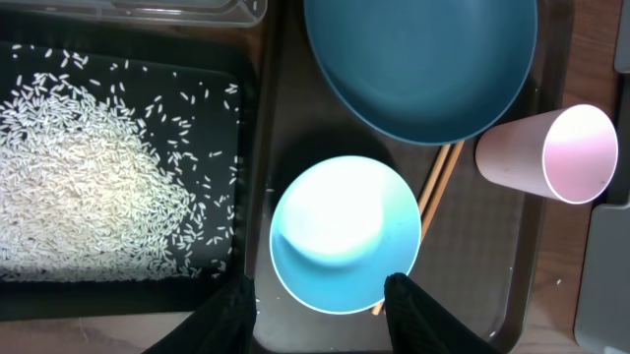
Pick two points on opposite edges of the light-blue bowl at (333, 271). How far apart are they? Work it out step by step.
Physical span ≈ 12.0 cm
Edge pixels: (287, 290), (401, 177)
Apparent span = √((401 - 287)² + (290 - 177)²) = 161 px
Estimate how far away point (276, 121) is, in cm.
26.5
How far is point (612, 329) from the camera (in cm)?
33.7
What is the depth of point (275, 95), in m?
0.264
